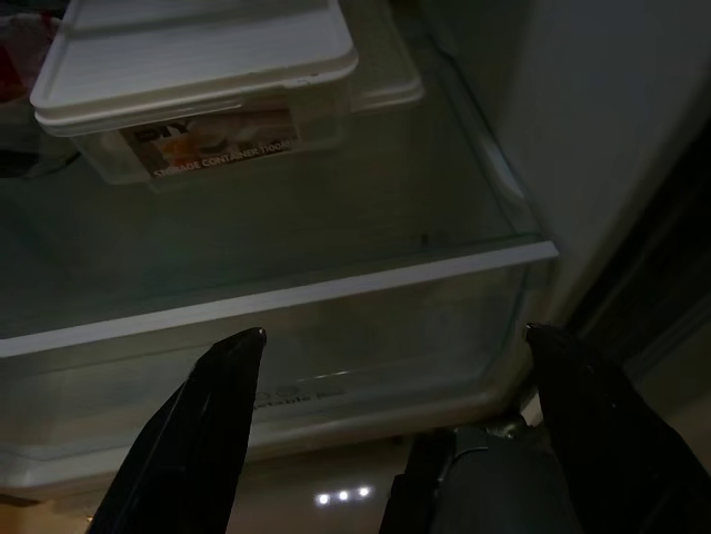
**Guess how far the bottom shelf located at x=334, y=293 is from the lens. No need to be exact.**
24 cm.

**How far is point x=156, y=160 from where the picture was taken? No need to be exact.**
24 cm.

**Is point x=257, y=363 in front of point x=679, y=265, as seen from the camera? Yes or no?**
Yes.

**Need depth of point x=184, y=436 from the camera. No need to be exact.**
7 cm.

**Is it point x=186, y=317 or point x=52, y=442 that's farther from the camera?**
Point x=52, y=442.

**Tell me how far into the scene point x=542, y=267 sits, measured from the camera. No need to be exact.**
24 cm.

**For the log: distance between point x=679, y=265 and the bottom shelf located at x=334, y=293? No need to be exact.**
15 cm.

